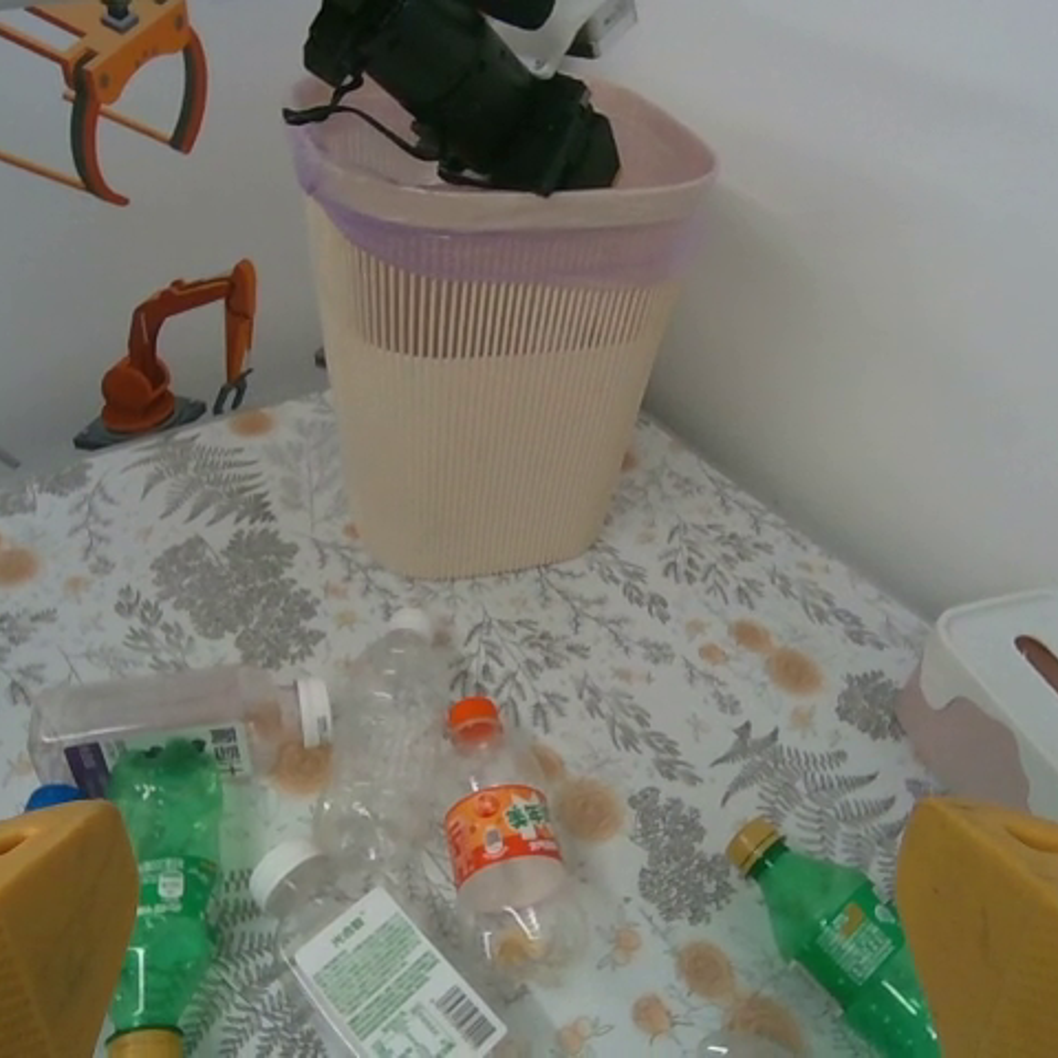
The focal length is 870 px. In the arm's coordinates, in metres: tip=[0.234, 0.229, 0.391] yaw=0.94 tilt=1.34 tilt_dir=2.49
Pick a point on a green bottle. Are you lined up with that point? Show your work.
Green bottle: at (829, 920)
Where the gripper would land if lowered straight down: below the picture
Error right in the picture ≈ 0.189 m
Error up in the picture ≈ 0.154 m
Picture right, in the arm's axes = (cos(yaw), sin(yaw)) = (cos(0.94), sin(0.94)) = (0.590, 0.808)
Picture up, in the arm's axes = (-sin(yaw), cos(yaw)) = (-0.808, 0.590)
Move = error right × picture right + error up × picture up = 0.189 × (0.590, 0.808) + 0.154 × (-0.808, 0.590) = (-0.013, 0.244) m
Target = tip + move = (0.234, 0.229) + (-0.013, 0.244) = (0.221, 0.473) m
Length of the move = √((-0.013)² + 0.244²) = 0.244 m
Lined up (within 0.02 m)? 0.244 ≥ 0.02, so no
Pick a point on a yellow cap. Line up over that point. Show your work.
Yellow cap: at (757, 836)
Where the gripper would land if lowered straight down: below the picture
Error right in the picture ≈ 0.165 m
Error up in the picture ≈ 0.205 m
Picture right, in the arm's axes = (cos(yaw), sin(yaw)) = (cos(0.94), sin(0.94)) = (0.590, 0.808)
Picture up, in the arm's axes = (-sin(yaw), cos(yaw)) = (-0.808, 0.590)
Move = error right × picture right + error up × picture up = 0.165 × (0.590, 0.808) + 0.205 × (-0.808, 0.590) = (-0.068, 0.254) m
Target = tip + move = (0.234, 0.229) + (-0.068, 0.254) = (0.166, 0.483) m
Length of the move = √((-0.068)² + 0.254²) = 0.263 m
Already lined up (within 0.02 m)? 0.263 ≥ 0.02, so no
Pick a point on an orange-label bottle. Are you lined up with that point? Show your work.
Orange-label bottle: at (497, 825)
Where the gripper would land if lowered straight down: below the picture
Error right in the picture ≈ 0.023 m
Error up in the picture ≈ 0.194 m
Picture right, in the arm's axes = (cos(yaw), sin(yaw)) = (cos(0.94), sin(0.94)) = (0.590, 0.808)
Picture up, in the arm's axes = (-sin(yaw), cos(yaw)) = (-0.808, 0.590)
Move = error right × picture right + error up × picture up = 0.023 × (0.590, 0.808) + 0.194 × (-0.808, 0.590) = (-0.143, 0.133) m
Target = tip + move = (0.234, 0.229) + (-0.143, 0.133) = (0.091, 0.362) m
Length of the move = √((-0.143)² + 0.133²) = 0.195 m
Lined up (within 0.02 m)? 0.195 ≥ 0.02, so no
